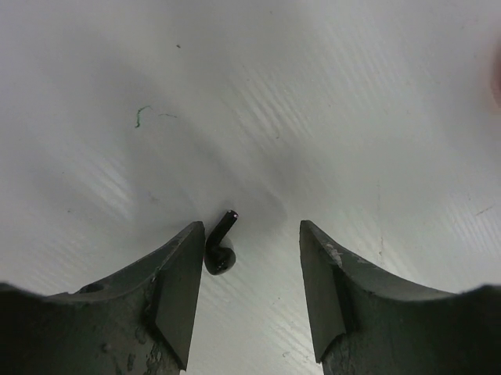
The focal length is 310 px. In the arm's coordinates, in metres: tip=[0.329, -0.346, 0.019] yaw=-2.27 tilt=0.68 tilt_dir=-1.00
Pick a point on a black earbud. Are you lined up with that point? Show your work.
Black earbud: at (220, 258)
Spot straight below the gripper: (247, 222)
Gap right in the picture: about -0.015 m
Gap up in the picture: about -0.016 m
Picture right, in the arm's axes = (cos(yaw), sin(yaw)) = (cos(-2.27), sin(-2.27)) = (-0.644, -0.765)
Picture up, in the arm's axes = (-sin(yaw), cos(yaw)) = (0.765, -0.644)
Move = gap right * picture right + gap up * picture up = -0.015 * (-0.644, -0.765) + (-0.016) * (0.765, -0.644) = (-0.003, 0.022) m
New position = tip + move = (0.329, -0.346) + (-0.003, 0.022) = (0.326, -0.324) m
Distance to move = sqrt((-0.003)^2 + 0.022^2) = 0.022 m
Lined up (within 0.02 m)? 0.022 >= 0.02, so no
